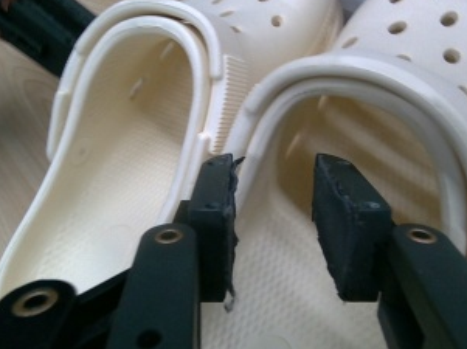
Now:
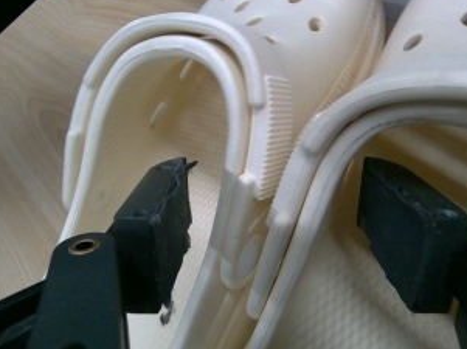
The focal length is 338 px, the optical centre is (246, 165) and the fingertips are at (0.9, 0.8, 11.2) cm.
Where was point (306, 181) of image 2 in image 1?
[247, 136]
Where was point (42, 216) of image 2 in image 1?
[21, 175]
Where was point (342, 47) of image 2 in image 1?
[298, 43]
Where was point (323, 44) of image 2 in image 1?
[281, 38]
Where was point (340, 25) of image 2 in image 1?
[298, 24]
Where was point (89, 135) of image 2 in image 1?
[75, 96]
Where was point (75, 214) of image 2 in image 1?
[57, 165]
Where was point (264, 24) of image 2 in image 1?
[235, 16]
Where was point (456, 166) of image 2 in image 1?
[383, 149]
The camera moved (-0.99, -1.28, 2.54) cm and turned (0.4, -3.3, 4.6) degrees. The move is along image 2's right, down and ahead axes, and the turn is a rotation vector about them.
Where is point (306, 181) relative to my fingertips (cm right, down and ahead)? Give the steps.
In image 1: (247, 136)
Lens distortion: small
Without the rotation = (247, 136) rotated by (-0.4, 3.3, -4.6) degrees = (264, 138)
Disparity in y = 138 - 181 = -43 px
Pixels from centre = 138 - 165 = -27 px
Depth = (focal length * move down - pixels from centre * move ahead) / disparity = (338 * (-1.28) - (-27) * 2.54) / (-43) = (-432.64 - (-68.58)) / (-43) = -364.06 / (-43) = 8.5 cm
Right of the camera = (x - centre x) * depth / focal length = (306 - 246) * 8.5 / 338 = 1.5 cm
Down from the camera = (y - centre y) * depth / focal length = (181 - 165) * 8.5 / 338 = 0.4 cm
Offset = (right, down, depth) - fingertips = (1.5, 0.4, 8.5) - (0.9, 0.8, 11.2) = (0.6, -0.4, -2.7) cm
Between the fingers? maybe
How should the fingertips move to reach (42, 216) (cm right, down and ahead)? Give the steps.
In image 1: (21, 175)
Lens distortion: small
Without the rotation = (21, 175) rotated by (-0.4, 3.3, -4.6) degrees = (50, 194)
Disparity in y = 194 - 216 = -22 px
Pixels from centre = 194 - 165 = 29 px
Depth = (focal length * move down - pixels from centre * move ahead) / disparity = (338 * (-1.28) - 29 * 2.54) / (-22) = (-432.64 - 73.66) / (-22) = -506.3 / (-22) = 23.0 cm
Right of the camera = (x - centre x) * depth / focal length = (42 - 246) * 23.0 / 338 = -13.9 cm
Down from the camera = (y - centre y) * depth / focal length = (216 - 165) * 23.0 / 338 = 3.5 cm
Offset = (right, down, depth) - fingertips = (-13.9, 3.5, 23.0) - (0.9, 0.8, 11.2) = (-14.8, 2.7, 11.8) cm
Between the fingers? no
